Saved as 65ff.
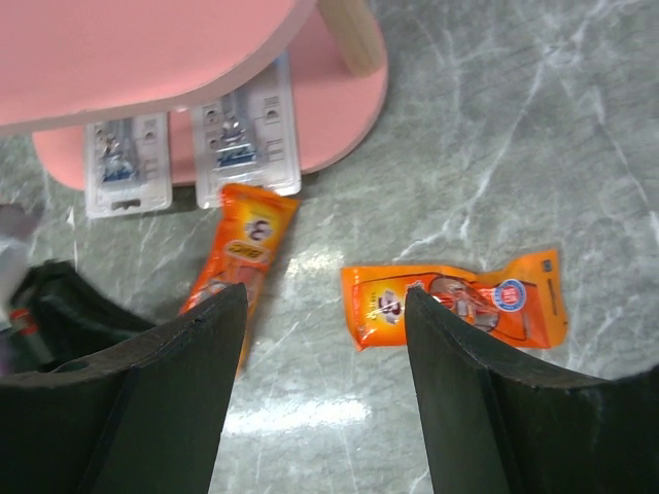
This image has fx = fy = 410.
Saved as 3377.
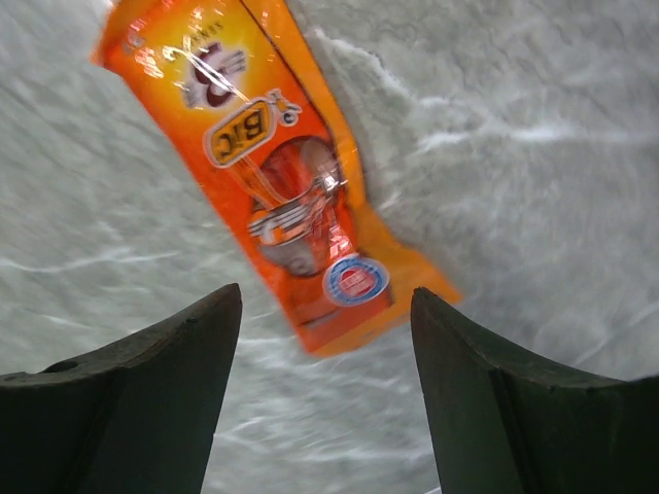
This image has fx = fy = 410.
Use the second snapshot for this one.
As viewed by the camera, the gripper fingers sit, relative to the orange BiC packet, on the right.
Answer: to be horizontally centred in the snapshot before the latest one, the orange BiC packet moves left.
